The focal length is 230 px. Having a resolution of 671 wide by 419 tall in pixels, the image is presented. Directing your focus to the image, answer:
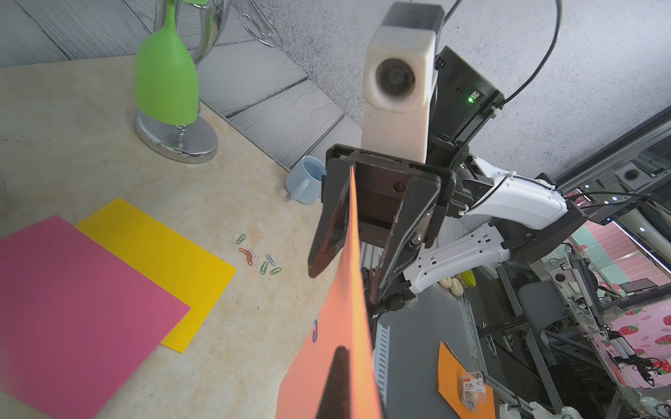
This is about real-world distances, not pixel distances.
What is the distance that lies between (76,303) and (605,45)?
0.977 m

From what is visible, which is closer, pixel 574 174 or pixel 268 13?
pixel 268 13

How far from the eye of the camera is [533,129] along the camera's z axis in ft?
1.934

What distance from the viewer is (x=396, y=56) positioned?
0.368ft

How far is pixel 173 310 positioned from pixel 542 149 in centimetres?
86.6

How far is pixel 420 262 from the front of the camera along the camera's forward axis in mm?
484

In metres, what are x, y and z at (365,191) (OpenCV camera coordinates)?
(0.016, -0.022, 0.178)

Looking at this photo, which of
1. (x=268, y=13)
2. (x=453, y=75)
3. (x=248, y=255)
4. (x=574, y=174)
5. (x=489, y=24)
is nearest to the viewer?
(x=453, y=75)

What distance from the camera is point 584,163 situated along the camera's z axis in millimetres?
595

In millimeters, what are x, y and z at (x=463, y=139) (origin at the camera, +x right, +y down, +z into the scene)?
(113, -73, 221)

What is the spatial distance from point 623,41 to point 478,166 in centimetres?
51.7

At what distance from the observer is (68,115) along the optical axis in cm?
38.9

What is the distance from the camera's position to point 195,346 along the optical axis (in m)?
0.333

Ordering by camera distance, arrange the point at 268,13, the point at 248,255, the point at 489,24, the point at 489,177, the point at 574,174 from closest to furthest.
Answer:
1. the point at 489,177
2. the point at 248,255
3. the point at 489,24
4. the point at 268,13
5. the point at 574,174

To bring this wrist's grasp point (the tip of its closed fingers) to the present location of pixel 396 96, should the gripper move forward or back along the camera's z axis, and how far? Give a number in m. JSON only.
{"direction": "forward", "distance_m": 0.033}

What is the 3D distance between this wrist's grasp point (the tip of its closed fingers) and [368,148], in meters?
0.139

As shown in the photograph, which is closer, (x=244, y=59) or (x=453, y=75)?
(x=453, y=75)

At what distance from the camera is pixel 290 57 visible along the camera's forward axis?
0.592m

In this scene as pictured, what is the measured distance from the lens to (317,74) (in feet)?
1.985

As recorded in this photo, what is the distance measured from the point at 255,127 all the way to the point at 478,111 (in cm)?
66.1

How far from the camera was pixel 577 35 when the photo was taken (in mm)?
478

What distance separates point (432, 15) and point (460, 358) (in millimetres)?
854

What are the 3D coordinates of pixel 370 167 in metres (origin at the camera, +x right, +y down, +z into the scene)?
(0.019, -0.035, 0.161)

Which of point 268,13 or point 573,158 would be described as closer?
point 268,13

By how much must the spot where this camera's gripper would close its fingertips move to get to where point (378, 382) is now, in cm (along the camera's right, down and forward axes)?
(7.2, 26.6, 40.0)

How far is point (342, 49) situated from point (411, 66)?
1.815 ft

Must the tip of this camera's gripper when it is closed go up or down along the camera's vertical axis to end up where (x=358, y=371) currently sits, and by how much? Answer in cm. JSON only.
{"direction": "up", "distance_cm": 1.7}
